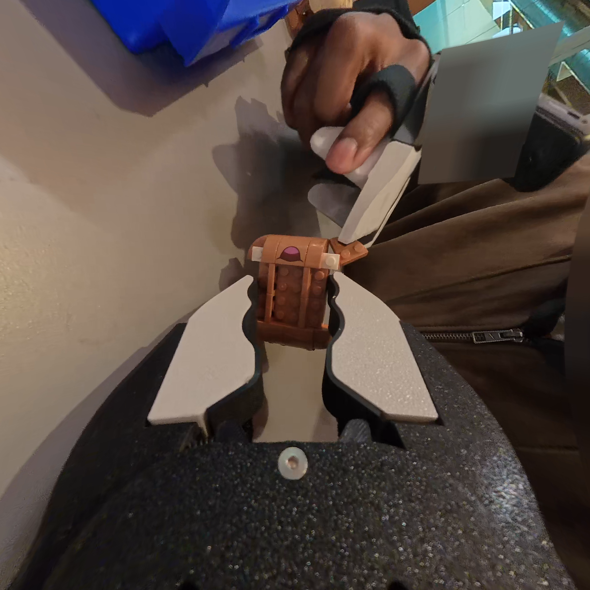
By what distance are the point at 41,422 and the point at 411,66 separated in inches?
9.28

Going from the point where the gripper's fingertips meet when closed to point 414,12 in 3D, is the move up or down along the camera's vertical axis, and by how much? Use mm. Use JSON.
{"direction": "up", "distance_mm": 1333}

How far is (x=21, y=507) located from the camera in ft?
0.236

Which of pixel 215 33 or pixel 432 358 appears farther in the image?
pixel 215 33

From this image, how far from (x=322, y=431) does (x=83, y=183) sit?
0.753ft

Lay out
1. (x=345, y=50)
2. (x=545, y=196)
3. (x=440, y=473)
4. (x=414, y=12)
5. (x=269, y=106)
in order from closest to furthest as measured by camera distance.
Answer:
(x=440, y=473)
(x=345, y=50)
(x=269, y=106)
(x=545, y=196)
(x=414, y=12)

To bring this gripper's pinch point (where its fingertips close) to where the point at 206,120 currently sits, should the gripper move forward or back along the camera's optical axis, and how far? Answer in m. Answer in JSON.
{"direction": "forward", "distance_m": 0.021}

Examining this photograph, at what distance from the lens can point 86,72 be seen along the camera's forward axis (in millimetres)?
108

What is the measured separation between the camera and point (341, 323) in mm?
93

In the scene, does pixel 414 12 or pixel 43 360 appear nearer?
pixel 43 360

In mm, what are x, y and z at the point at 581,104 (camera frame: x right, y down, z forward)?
(3158, -2104, 2731)

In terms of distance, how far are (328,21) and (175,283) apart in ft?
0.600

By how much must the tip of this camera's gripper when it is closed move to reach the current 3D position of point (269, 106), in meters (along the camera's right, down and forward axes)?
(-0.024, -0.174, 0.098)

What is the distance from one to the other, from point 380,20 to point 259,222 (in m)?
0.135

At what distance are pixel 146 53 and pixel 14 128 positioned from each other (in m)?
0.090

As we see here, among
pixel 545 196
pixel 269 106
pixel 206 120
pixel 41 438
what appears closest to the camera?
pixel 41 438

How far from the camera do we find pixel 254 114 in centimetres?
21.5

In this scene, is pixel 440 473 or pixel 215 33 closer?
pixel 440 473

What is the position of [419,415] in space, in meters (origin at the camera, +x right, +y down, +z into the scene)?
(0.031, 0.030, 0.062)

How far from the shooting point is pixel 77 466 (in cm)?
5.3

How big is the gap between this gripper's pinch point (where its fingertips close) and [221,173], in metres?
0.091

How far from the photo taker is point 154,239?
12.0 centimetres

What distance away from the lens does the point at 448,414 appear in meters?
0.062

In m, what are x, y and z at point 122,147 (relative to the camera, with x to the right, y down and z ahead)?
(-0.080, -0.068, 0.115)

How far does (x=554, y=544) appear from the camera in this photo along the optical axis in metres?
0.219

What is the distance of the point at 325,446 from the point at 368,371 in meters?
0.028

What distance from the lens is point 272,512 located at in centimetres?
4.3
